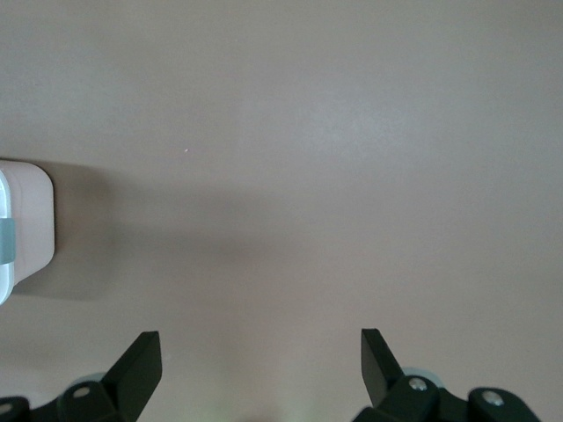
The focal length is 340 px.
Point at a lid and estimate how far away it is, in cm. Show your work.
Pixel: (6, 221)
Endpoints: (7, 185), (7, 297)
Size in pixels = 297 − 185 = 112 px
Physical size ≈ 16.6 cm
Distance from the camera = focal length × physical size / size in pixels = 340 × 16.6 / 112 = 50.4 cm
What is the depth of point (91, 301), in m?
0.65
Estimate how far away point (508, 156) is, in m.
0.58
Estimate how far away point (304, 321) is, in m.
0.64
